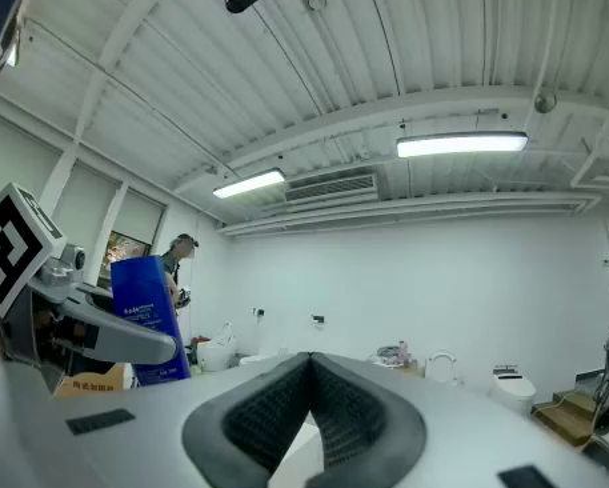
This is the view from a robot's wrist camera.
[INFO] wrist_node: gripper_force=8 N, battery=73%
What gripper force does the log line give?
The log line gives a gripper force of 8 N.
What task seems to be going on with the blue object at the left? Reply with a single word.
Grasping
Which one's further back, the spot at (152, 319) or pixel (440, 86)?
pixel (440, 86)
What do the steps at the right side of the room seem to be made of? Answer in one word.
Wood
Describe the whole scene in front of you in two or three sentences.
You are in a white room with a ribbed ceiling, exposed pipes and two bright strip lights. A tall blue box is at the left near a gripper with a black-and-white marker, and a person wearing a cap is behind it. Toilets stand along the far wall, and there are some steps at the right.
